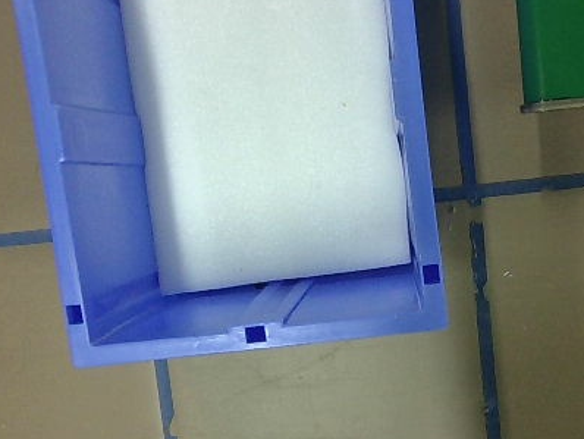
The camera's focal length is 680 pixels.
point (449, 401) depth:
0.477 m
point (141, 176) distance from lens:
0.453 m
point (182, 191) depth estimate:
0.456 m
